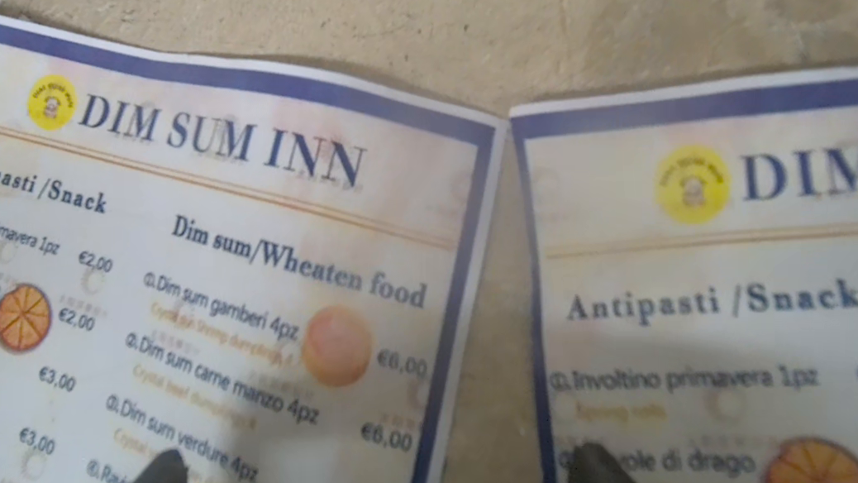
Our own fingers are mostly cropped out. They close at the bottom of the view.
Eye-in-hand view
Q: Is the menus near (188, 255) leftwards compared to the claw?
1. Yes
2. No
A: 1
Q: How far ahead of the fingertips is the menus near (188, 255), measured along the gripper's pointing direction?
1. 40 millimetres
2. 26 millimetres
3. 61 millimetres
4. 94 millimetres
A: 1
